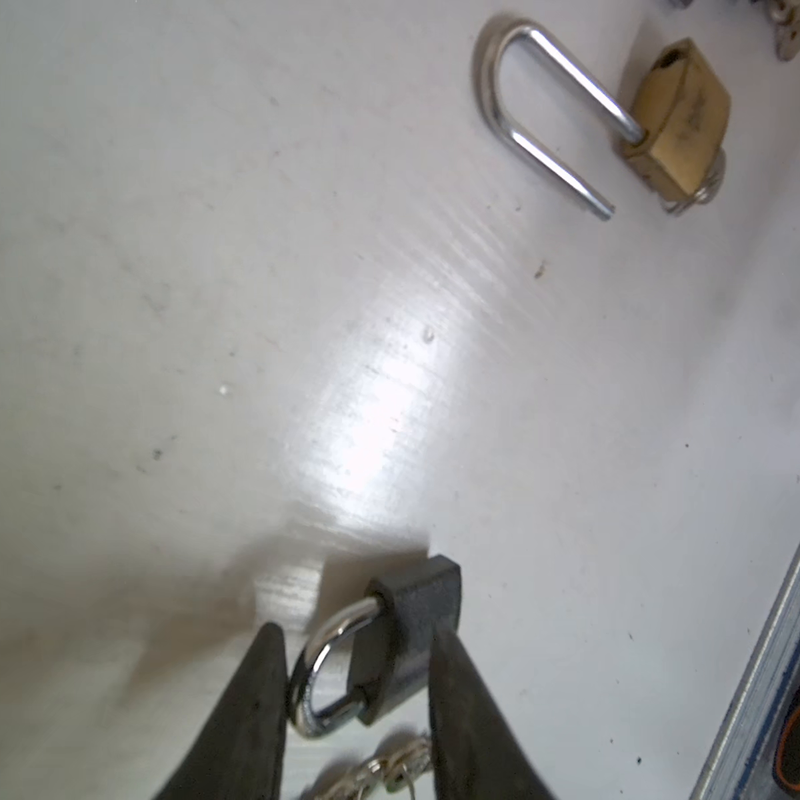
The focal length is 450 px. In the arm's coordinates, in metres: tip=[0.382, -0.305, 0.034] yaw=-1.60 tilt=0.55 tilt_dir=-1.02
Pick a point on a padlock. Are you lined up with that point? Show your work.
Padlock: at (410, 607)
Where the gripper would land: (339, 630)
Gap right in the picture ≈ 0.017 m
Gap up in the picture ≈ 0.003 m
Picture right, in the arm's axes = (cos(yaw), sin(yaw)) = (cos(-1.60), sin(-1.60)) = (-0.029, -1.000)
Picture up, in the arm's axes = (-sin(yaw), cos(yaw)) = (1.000, -0.029)
Move = gap right × picture right + gap up × picture up = 0.017 × (-0.029, -1.000) + 0.003 × (1.000, -0.029) = (0.003, -0.017) m
New position = tip + move = (0.382, -0.305) + (0.003, -0.017) = (0.385, -0.322) m
Length of the move = √(0.003² + (-0.017)²) = 0.017 m
Lined up (within 0.02 m)? 0.017 < 0.02, so yes
